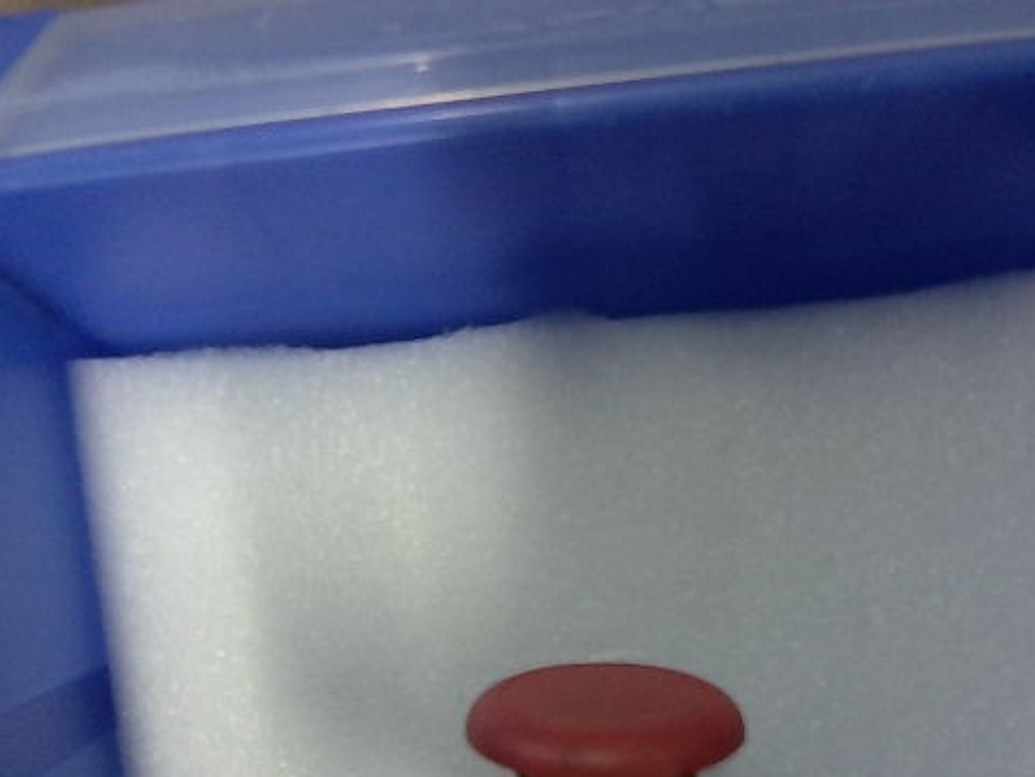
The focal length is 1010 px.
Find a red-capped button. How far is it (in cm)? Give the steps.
Position in the image: (597, 736)
Opposite edges: (469, 737), (743, 737)
Size in pixels = 743 - 469 = 274 px
Physical size ≈ 3.8 cm
Depth = focal length * physical size / size in pixels = 1010 * 3.8 / 274 = 14.0 cm
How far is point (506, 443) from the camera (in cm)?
17.0
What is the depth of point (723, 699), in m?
0.14
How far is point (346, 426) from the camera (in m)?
0.17
